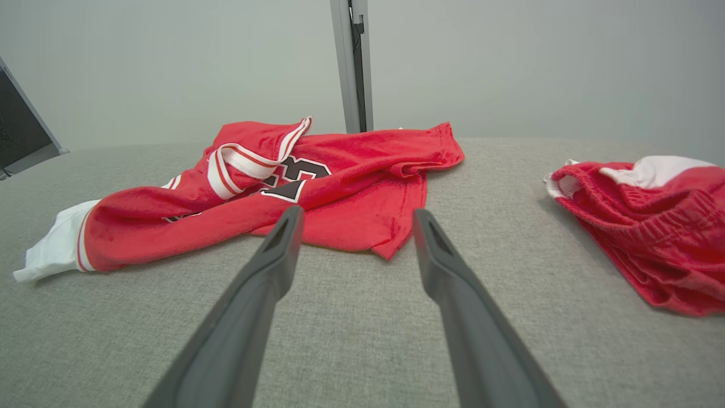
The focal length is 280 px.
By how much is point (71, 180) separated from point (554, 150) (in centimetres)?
64.1

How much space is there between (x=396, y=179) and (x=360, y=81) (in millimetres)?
473

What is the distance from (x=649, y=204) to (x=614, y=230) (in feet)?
0.116

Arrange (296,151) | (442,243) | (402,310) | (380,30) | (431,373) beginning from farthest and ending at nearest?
(380,30)
(296,151)
(402,310)
(431,373)
(442,243)

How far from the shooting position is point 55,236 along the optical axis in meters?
0.223

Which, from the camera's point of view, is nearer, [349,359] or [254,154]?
[349,359]

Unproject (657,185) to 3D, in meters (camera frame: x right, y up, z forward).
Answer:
(0.235, 0.012, 0.213)

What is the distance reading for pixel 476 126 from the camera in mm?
661

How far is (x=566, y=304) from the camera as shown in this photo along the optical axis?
0.165 metres

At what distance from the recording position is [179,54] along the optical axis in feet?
2.171

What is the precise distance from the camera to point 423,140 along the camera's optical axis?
1.164 feet

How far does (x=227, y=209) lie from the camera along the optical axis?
0.228m

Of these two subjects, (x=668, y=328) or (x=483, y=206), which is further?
(x=483, y=206)

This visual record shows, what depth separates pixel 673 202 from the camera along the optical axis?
16.6 cm

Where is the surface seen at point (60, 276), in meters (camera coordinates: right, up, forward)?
(-0.244, -0.062, 0.213)

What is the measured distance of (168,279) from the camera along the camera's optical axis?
0.203 metres

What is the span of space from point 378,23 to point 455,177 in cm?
45.0

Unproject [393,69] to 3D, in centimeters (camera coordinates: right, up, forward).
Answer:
(7.0, 29.1, 62.0)

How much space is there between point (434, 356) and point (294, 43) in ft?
2.175

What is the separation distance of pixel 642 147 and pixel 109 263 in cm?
57.5

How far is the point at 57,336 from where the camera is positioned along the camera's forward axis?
0.564 ft

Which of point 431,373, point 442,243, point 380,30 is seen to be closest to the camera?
point 442,243

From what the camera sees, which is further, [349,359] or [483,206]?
[483,206]
